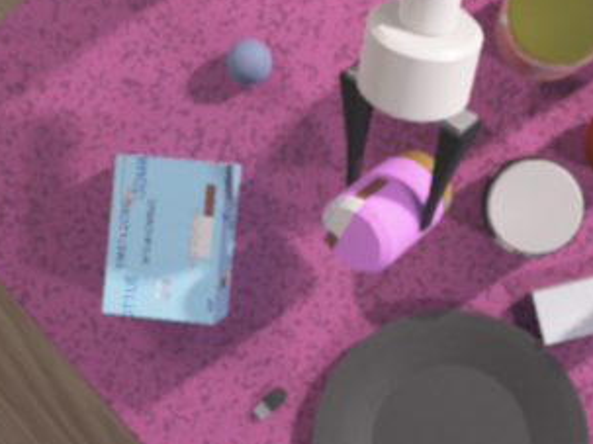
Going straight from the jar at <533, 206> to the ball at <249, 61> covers 270 mm.
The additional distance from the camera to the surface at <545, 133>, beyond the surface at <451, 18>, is 235 mm.
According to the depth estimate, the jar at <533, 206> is 1021 mm from the camera.
